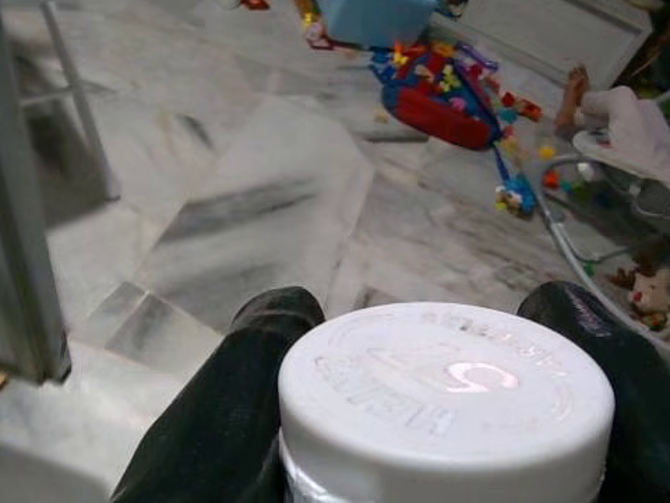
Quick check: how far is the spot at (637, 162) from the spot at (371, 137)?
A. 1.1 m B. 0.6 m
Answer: B.
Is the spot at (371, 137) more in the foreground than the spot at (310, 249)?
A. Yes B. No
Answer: B.
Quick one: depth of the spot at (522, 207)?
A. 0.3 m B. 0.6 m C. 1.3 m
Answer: C.
